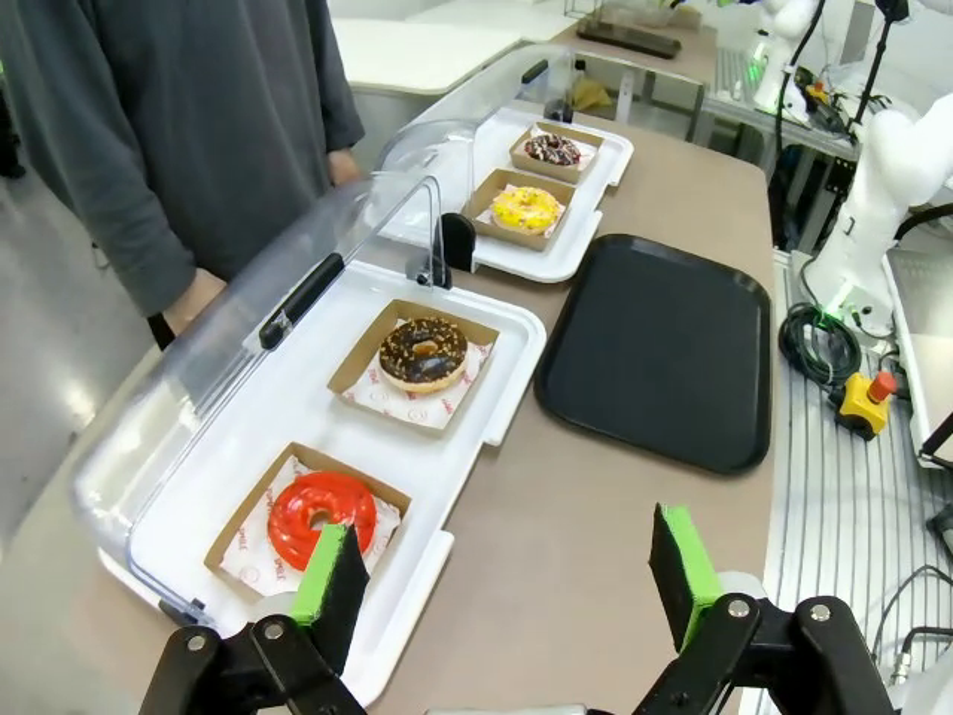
To fit around the chocolate donut near x=422, y=353, the fingers should spread 88 mm.
Width-wise, the yellow donut near x=527, y=209 comes in at 89 mm.
Between the yellow donut near x=527, y=209 and the chocolate donut near x=422, y=353, the one more in the foreground is the chocolate donut.
